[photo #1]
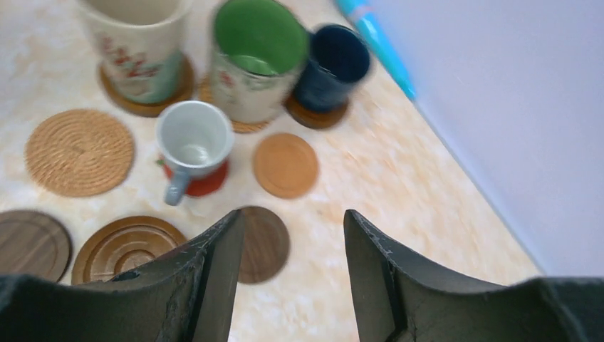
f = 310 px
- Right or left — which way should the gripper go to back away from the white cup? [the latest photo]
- right
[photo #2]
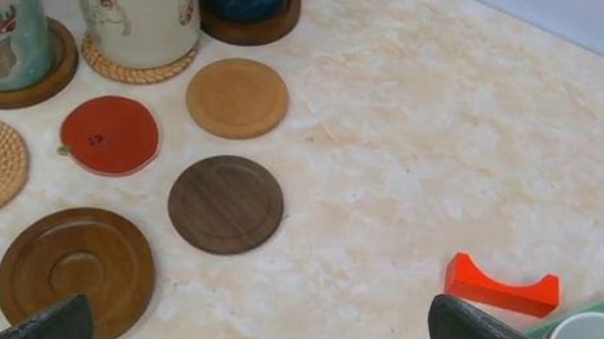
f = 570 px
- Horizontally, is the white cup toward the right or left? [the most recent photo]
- right
